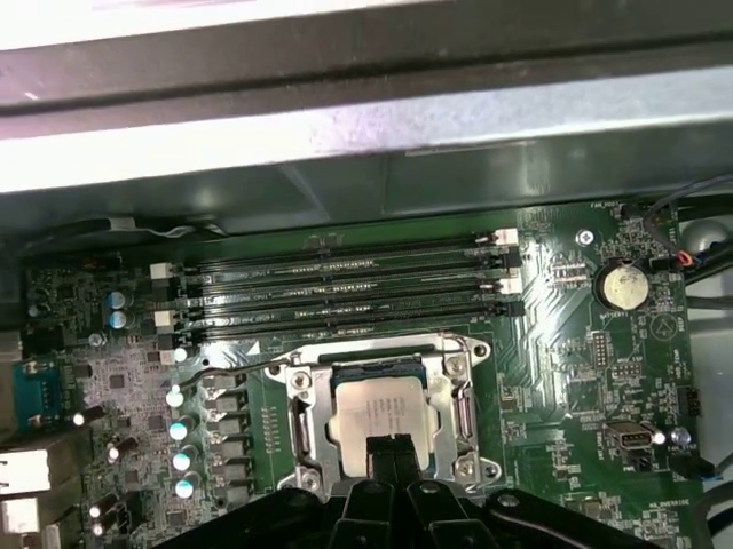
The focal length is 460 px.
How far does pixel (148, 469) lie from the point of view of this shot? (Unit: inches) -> approx. 8.3 inches
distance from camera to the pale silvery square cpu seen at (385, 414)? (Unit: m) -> approx. 0.199 metres
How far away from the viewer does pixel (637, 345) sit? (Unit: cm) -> approx. 20.5 centimetres
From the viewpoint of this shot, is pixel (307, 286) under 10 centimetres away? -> no
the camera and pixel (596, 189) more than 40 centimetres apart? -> no
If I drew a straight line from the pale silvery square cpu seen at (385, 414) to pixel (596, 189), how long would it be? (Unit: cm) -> approx. 12.7 centimetres
